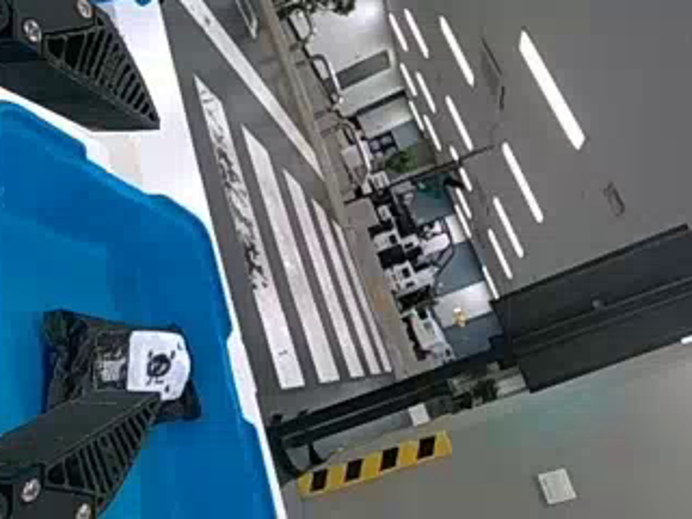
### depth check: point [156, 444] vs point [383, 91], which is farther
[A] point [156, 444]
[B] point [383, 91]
[B] point [383, 91]

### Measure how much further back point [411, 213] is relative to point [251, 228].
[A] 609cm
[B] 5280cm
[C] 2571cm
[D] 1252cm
[A] 609cm

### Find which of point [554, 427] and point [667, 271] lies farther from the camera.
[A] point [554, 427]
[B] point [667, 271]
[A] point [554, 427]

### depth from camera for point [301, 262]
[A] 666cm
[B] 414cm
[B] 414cm

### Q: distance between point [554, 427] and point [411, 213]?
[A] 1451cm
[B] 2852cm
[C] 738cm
[C] 738cm

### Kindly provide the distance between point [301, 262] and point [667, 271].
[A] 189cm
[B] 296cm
[B] 296cm

